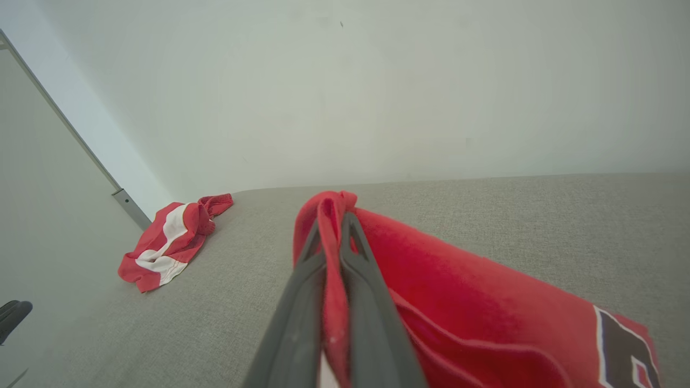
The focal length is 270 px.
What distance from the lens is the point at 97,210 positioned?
0.903m

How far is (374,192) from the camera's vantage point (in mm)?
409

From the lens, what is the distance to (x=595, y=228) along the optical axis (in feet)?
0.744

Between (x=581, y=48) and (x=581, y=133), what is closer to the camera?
(x=581, y=48)

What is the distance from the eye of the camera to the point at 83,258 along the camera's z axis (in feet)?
2.842

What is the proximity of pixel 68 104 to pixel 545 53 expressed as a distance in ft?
4.268

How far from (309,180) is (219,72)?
33.4 cm

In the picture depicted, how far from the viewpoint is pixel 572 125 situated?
39.4 centimetres

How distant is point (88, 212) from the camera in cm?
87.8

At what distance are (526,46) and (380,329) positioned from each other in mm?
478

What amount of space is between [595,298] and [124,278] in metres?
0.584

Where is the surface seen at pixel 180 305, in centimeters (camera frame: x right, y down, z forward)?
(-20.6, 11.6, 32.5)

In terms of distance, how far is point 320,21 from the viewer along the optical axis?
1.530 ft

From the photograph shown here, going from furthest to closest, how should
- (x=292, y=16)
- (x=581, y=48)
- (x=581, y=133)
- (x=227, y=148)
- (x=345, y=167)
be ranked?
(x=227, y=148) > (x=345, y=167) > (x=292, y=16) > (x=581, y=133) > (x=581, y=48)

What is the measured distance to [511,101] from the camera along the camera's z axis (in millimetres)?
412

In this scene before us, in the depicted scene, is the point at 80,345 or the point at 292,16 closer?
the point at 80,345

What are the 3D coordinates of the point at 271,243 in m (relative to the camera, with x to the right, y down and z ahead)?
(-0.102, 0.042, 0.367)
